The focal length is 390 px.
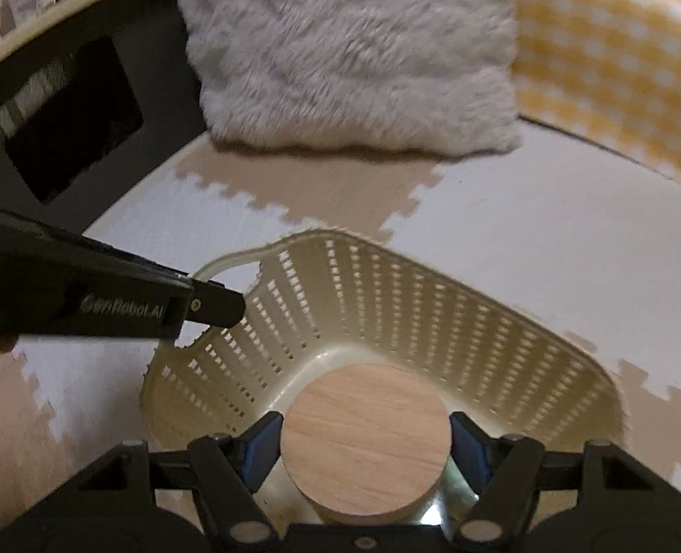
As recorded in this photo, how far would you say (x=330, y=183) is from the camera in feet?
1.259

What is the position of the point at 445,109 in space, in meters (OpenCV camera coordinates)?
(0.095, -0.158, 0.336)

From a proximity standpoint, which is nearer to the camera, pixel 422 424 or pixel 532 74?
pixel 422 424

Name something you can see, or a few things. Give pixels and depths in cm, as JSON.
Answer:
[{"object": "round wooden disc", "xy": [367, 423], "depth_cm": 12.6}, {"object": "basket", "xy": [414, 304], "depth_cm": 20.1}]

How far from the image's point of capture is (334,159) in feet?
1.344

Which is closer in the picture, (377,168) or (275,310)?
(275,310)

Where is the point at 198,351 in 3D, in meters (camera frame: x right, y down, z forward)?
(-0.072, 0.037, 0.188)

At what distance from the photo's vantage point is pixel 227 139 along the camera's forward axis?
1.447ft

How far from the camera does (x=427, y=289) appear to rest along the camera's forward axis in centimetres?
18.5

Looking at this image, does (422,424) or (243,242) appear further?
(243,242)

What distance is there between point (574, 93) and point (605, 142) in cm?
7.0

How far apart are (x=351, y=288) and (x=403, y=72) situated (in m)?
0.220

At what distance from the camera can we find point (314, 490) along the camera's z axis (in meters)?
0.110

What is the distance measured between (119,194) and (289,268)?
356 mm

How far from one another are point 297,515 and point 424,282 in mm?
148

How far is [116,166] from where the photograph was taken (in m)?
0.421

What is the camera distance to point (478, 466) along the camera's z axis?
97mm

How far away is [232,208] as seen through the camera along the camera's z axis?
1.253 ft
